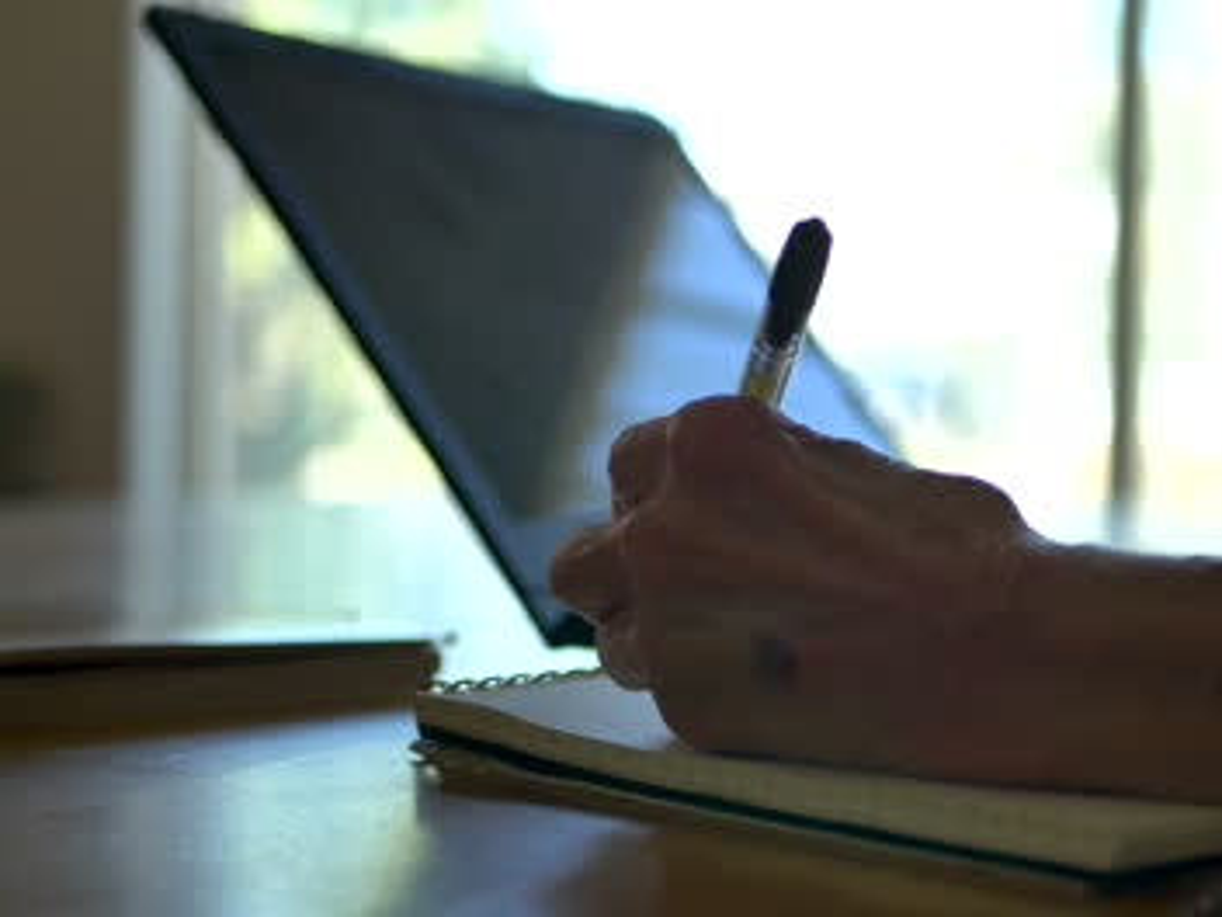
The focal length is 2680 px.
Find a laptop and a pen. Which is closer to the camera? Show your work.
Laptop: pixel (501, 272), depth: about 88.2 cm
Pen: pixel (786, 310), depth: about 66.2 cm
Comparison: 66.2 < 88.2
Answer: pen
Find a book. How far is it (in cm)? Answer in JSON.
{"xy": [814, 797], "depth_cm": 54.8}
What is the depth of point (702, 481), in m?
0.58
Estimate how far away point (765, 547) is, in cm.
58.1
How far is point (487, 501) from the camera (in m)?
0.78
